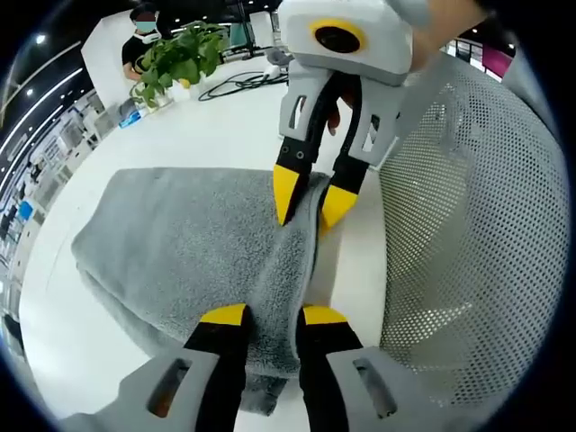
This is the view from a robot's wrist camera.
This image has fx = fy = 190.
| point (262, 269) z-depth | 129 mm. |
| point (293, 346) z-depth | 94 mm. |
| point (128, 276) z-depth | 134 mm. |
| point (286, 296) z-depth | 113 mm. |
| point (283, 179) z-depth | 140 mm. |
| point (227, 159) z-depth | 237 mm. |
| 3D distance between point (286, 296) and point (283, 179) | 83 mm. |
| point (177, 198) to point (293, 346) dist | 175 mm. |
